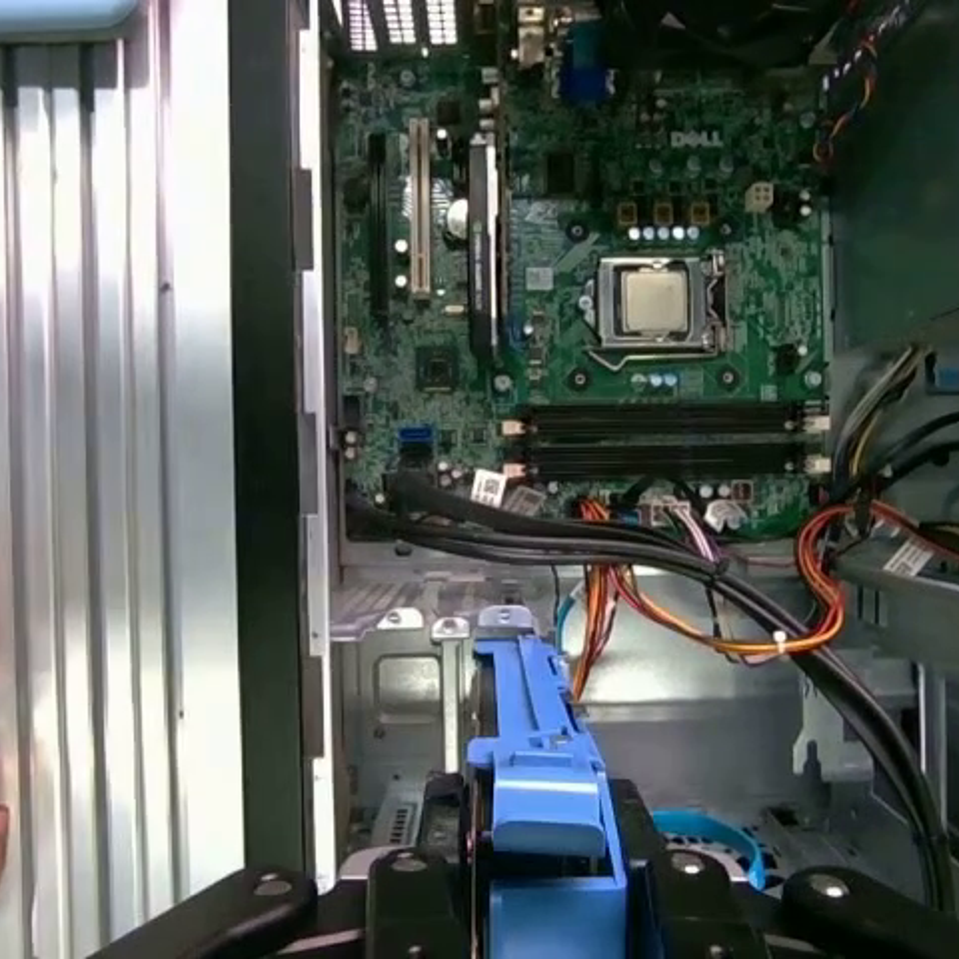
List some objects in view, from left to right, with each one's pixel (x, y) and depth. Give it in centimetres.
black cable bundle: [432, 518]; 34.7 cm
silver CPU processor: [644, 304]; 39.3 cm
green computer motherboard: [718, 172]; 39.7 cm

